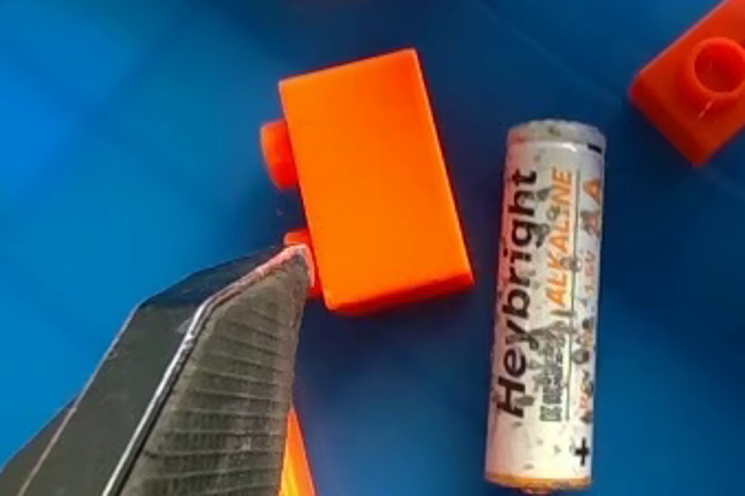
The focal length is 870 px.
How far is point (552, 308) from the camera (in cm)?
11.5
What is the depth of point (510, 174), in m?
0.122
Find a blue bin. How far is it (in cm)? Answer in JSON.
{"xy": [60, 34], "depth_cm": 13.7}
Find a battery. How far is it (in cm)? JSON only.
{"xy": [552, 185], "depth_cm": 11.8}
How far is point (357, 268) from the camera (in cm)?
11.6
